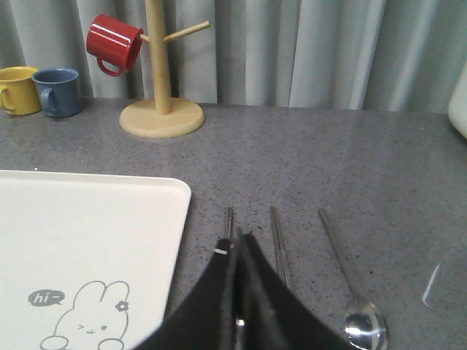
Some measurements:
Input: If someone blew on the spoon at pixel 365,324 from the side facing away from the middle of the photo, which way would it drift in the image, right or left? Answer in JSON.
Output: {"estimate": "left"}
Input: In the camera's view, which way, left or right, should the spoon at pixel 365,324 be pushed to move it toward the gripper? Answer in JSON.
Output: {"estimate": "left"}
